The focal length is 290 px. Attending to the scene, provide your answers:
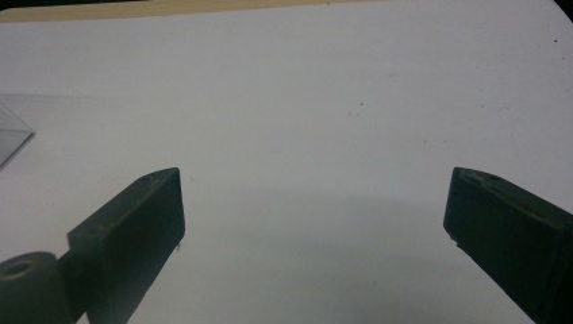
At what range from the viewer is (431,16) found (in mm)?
259

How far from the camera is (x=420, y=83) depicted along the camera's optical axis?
21.1cm

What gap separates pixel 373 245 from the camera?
149mm

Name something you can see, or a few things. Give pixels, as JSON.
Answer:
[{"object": "clear box", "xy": [11, 138]}]

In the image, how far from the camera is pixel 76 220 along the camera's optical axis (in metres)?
0.187

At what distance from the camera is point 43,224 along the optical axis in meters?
0.188

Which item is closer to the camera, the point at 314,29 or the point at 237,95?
the point at 237,95

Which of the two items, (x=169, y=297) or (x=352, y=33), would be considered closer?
(x=169, y=297)

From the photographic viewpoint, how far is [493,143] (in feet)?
0.560

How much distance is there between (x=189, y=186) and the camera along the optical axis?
0.191 meters

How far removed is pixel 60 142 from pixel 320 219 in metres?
0.221

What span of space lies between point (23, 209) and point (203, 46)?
20.4 cm

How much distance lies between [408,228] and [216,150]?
0.436 feet

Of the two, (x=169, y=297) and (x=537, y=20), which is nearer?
(x=169, y=297)

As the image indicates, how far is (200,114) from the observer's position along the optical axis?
235 millimetres

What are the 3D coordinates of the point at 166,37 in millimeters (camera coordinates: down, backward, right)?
(-140, -324, -131)

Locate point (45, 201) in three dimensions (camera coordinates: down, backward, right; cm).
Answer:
(2.7, -19.9, -16.4)

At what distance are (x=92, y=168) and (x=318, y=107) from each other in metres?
0.172
